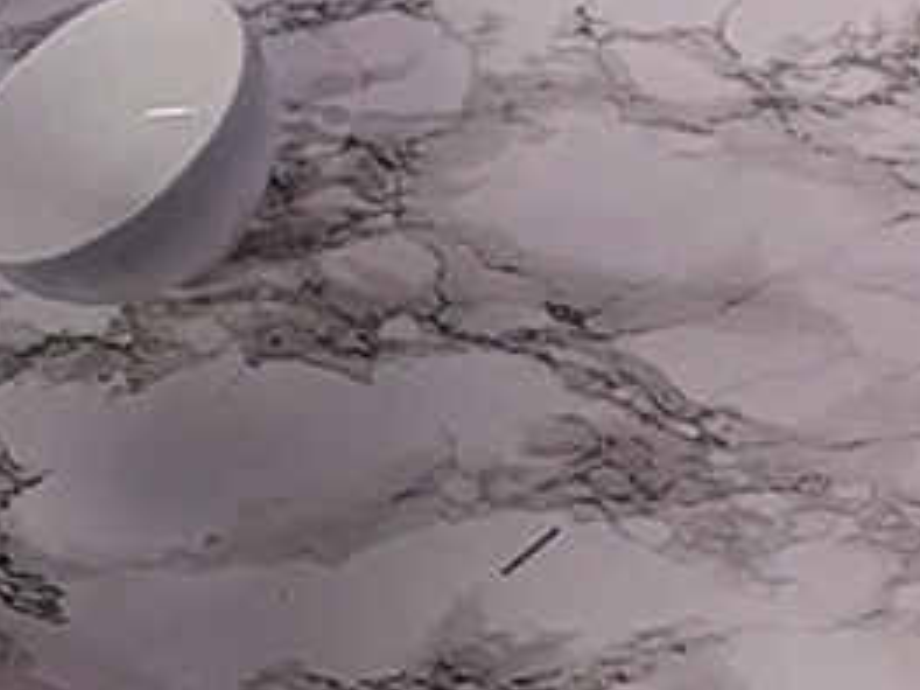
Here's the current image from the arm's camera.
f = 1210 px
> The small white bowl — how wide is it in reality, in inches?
About 4.3 inches
